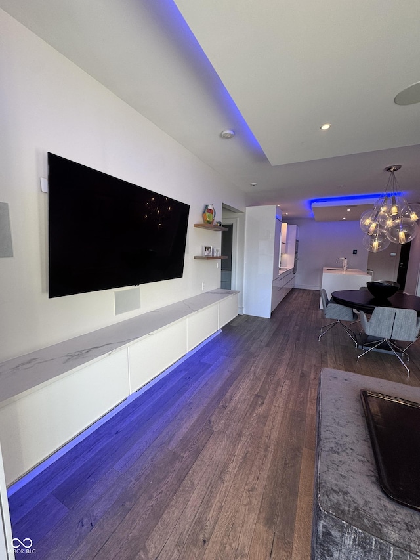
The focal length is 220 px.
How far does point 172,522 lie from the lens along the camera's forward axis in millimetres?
1209

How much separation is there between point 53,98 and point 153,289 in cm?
170

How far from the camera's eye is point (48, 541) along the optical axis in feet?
3.68

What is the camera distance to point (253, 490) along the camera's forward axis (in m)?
1.39

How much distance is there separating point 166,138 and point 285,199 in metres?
3.67

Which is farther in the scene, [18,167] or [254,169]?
[254,169]

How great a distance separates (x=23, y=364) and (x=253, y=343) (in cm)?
290

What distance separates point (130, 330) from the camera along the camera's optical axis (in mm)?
1897

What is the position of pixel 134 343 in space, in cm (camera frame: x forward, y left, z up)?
(172, 59, -49)

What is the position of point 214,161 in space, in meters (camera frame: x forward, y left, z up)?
(3.17, -0.06, 1.70)

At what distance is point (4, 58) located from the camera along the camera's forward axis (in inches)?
49.1

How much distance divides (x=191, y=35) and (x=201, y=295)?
265 centimetres

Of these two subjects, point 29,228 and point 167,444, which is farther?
point 167,444

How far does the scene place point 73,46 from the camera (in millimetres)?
1438

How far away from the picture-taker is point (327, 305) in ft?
12.4

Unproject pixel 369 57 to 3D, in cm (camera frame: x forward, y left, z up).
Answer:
(128, -93, 129)

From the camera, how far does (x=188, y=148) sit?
2.79 metres

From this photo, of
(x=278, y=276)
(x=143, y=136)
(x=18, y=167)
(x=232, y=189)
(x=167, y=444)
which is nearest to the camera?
(x=18, y=167)

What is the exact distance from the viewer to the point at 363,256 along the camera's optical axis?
725cm

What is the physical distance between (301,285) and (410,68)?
297 inches

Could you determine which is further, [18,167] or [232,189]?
[232,189]

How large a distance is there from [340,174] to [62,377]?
14.2 ft

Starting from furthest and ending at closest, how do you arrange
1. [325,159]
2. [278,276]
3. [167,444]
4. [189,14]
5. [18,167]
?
[278,276], [325,159], [167,444], [18,167], [189,14]
